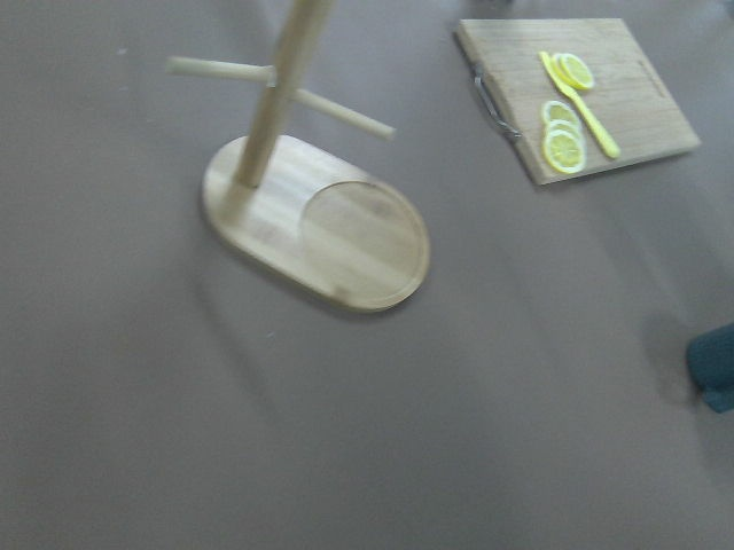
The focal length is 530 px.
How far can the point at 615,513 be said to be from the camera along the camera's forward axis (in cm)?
48.3

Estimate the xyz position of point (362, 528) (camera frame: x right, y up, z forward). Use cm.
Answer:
(-0.3, -18.7, 39.7)

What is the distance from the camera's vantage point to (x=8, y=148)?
0.414 m

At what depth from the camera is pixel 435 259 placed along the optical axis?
1.719 feet

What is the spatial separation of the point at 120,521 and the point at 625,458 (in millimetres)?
441

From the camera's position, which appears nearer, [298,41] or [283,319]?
[298,41]

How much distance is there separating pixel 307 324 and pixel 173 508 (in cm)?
16.6

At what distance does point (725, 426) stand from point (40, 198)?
69.9cm

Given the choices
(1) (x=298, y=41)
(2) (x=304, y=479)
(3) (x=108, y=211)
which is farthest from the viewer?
(3) (x=108, y=211)

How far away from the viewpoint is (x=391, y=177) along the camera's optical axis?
0.546 meters

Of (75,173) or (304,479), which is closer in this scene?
(304,479)

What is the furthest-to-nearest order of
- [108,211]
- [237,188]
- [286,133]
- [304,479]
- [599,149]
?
[599,149] > [286,133] > [237,188] > [108,211] > [304,479]

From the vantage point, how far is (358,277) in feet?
1.549

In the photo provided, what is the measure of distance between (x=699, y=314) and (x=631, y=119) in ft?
0.902

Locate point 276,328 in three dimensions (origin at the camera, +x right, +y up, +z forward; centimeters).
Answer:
(-7.4, -4.1, 43.6)

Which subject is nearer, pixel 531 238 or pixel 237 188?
pixel 237 188

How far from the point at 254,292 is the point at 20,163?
205 millimetres

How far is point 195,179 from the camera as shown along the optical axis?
1.520 feet

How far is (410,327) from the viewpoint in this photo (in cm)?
48.2

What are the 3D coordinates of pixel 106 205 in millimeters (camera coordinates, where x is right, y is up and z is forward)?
(-208, 58, 425)

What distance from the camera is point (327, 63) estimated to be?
1.890 feet

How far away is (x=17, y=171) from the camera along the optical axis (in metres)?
0.410

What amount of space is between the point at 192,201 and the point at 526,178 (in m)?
0.378
